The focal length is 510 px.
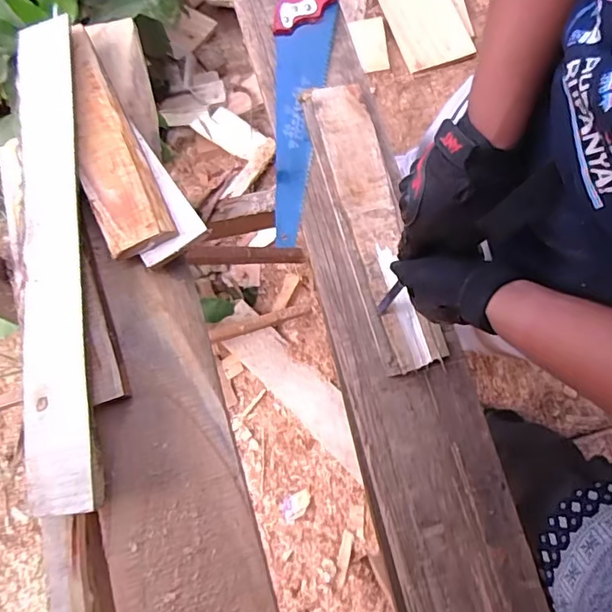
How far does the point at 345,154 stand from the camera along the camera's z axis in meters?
0.691

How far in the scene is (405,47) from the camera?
1.455 meters

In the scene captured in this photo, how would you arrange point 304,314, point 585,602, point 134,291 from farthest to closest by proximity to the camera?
point 304,314 > point 134,291 > point 585,602

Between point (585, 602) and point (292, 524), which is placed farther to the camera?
point (292, 524)

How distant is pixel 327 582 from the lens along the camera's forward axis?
125.5 centimetres

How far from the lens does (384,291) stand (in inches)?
25.58

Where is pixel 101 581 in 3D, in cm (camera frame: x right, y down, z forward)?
(-23.9, 32.2, 64.2)

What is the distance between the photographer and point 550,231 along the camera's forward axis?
38.9cm

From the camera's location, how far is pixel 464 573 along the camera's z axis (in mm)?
605

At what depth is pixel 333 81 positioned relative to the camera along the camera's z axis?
740 millimetres

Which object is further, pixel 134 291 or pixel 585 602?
pixel 134 291

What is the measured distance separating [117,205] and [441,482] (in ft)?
1.749

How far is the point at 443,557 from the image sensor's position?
60.8cm

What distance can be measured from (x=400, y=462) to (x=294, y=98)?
1.693 feet

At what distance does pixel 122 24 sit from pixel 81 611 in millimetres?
821

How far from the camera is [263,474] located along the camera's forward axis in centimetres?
141.3

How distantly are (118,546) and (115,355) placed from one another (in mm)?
217

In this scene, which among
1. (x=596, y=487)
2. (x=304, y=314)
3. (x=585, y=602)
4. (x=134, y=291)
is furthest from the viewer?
(x=304, y=314)

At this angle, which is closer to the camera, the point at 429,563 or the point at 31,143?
the point at 429,563

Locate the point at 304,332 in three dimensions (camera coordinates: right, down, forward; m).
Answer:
(-0.004, 0.068, 1.379)

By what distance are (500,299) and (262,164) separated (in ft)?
3.448

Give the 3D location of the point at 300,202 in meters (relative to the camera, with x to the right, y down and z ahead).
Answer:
(-0.007, -0.143, 0.702)

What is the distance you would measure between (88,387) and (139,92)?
45.3 centimetres
